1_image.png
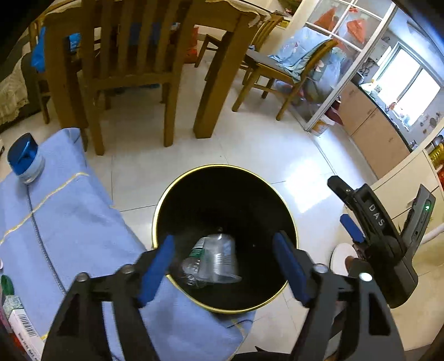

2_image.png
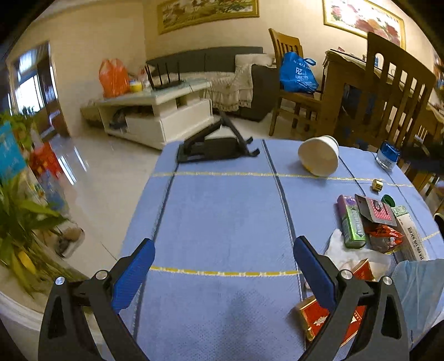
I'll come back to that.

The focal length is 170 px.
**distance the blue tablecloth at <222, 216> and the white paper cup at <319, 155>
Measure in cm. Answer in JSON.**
{"estimate_cm": 18.9}

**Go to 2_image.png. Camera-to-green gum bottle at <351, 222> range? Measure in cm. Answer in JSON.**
{"estimate_cm": 17.2}

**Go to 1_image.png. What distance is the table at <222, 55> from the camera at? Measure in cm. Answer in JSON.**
{"estimate_cm": 52.4}

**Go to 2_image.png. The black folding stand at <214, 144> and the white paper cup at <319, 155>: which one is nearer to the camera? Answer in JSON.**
{"estimate": "white paper cup"}

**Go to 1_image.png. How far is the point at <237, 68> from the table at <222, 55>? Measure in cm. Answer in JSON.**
{"estimate_cm": 8.7}

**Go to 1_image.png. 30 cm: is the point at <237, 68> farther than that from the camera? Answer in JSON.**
{"estimate": true}

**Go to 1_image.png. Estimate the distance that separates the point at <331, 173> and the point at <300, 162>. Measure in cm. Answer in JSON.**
{"estimate_cm": 39.2}

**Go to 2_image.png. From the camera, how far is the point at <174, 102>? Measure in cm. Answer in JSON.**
{"estimate_cm": 107.5}

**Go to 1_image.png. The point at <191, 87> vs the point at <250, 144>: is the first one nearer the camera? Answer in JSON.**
{"estimate": false}

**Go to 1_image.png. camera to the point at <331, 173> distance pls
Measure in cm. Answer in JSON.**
{"estimate_cm": 123.1}

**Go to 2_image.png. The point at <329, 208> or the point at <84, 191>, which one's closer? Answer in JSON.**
{"estimate": "point at <329, 208>"}

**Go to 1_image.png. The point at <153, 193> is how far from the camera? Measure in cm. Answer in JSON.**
{"estimate_cm": 67.0}

